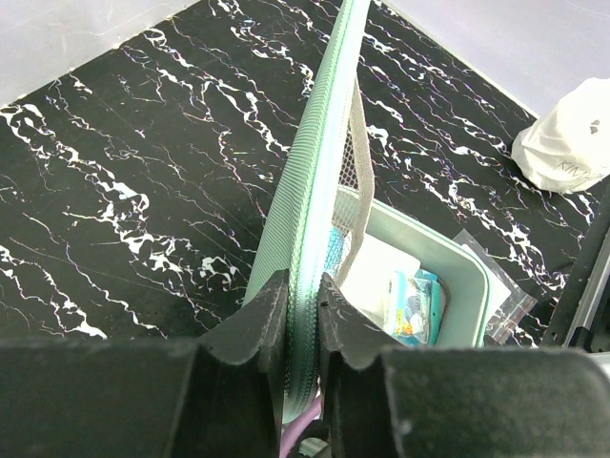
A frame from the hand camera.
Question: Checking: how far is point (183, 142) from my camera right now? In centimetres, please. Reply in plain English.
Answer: Seen from the camera, point (183, 142) lies at a depth of 48.0 centimetres.

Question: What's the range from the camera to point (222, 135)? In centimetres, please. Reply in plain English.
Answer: Relative to the camera, point (222, 135) sits at a depth of 49.7 centimetres.

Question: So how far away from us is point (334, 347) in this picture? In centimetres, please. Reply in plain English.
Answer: Seen from the camera, point (334, 347) lies at a depth of 7.5 centimetres.

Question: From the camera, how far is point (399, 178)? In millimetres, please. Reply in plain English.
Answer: The camera sees point (399, 178) at a depth of 535 millimetres.

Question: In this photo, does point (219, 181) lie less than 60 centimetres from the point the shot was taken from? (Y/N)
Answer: Y.

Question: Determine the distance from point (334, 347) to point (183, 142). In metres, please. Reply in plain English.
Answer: Measured point to point, point (334, 347) and point (183, 142) are 0.459 metres apart.

